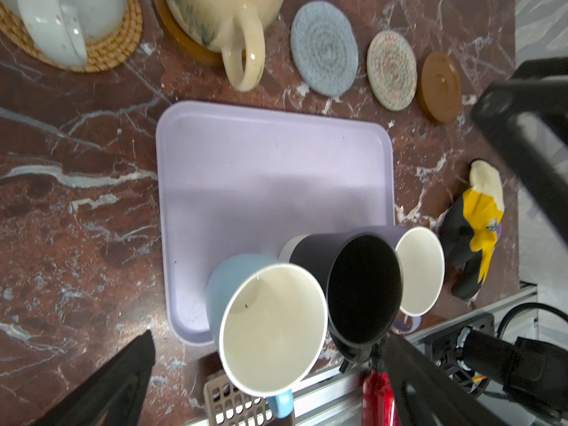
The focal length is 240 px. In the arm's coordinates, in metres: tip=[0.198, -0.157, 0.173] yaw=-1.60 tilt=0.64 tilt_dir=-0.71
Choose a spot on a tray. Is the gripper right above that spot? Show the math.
Tray: at (266, 176)
Where the gripper would land: (223, 299)
Offset right in the picture ≈ 0.076 m
Offset up in the picture ≈ 0.092 m
Picture right, in the arm's axes = (cos(yaw), sin(yaw)) = (cos(-1.60), sin(-1.60)) = (-0.029, -1.000)
Picture up, in the arm's axes = (-sin(yaw), cos(yaw)) = (1.000, -0.029)
Move = offset right · picture right + offset up · picture up = 0.076 · (-0.029, -1.000) + 0.092 · (1.000, -0.029) = (0.090, -0.079) m
Goal = tip + move = (0.198, -0.157) + (0.090, -0.079) = (0.288, -0.236) m
Length of the move = √(0.090² + (-0.079)²) = 0.120 m
Lined up (within 0.02 m)? 0.120 ≥ 0.02, so no
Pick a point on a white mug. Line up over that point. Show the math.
White mug: at (65, 24)
Where the gripper would land: (223, 299)
Offset right in the picture ≈ -0.083 m
Offset up in the picture ≈ 0.148 m
Picture right, in the arm's axes = (cos(yaw), sin(yaw)) = (cos(-1.60), sin(-1.60)) = (-0.029, -1.000)
Picture up, in the arm's axes = (-sin(yaw), cos(yaw)) = (1.000, -0.029)
Move = offset right · picture right + offset up · picture up = -0.083 · (-0.029, -1.000) + 0.148 · (1.000, -0.029) = (0.150, 0.079) m
Goal = tip + move = (0.198, -0.157) + (0.150, 0.079) = (0.348, -0.078) m
Length of the move = √(0.150² + 0.079²) = 0.170 m
Lined up to begin with (within 0.02 m)? 0.170 ≥ 0.02, so no
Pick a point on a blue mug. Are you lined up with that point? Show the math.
Blue mug: at (275, 323)
Where the gripper would land: (223, 299)
Offset right in the picture ≈ 0.061 m
Offset up in the picture ≈ -0.041 m
Picture right, in the arm's axes = (cos(yaw), sin(yaw)) = (cos(-1.60), sin(-1.60)) = (-0.029, -1.000)
Picture up, in the arm's axes = (-sin(yaw), cos(yaw)) = (1.000, -0.029)
Move = offset right · picture right + offset up · picture up = 0.061 · (-0.029, -1.000) + (-0.041) · (1.000, -0.029) = (-0.043, -0.060) m
Goal = tip + move = (0.198, -0.157) + (-0.043, -0.060) = (0.155, -0.217) m
Length of the move = √((-0.043)² + (-0.060)²) = 0.074 m
Lined up (within 0.02 m)? 0.074 ≥ 0.02, so no
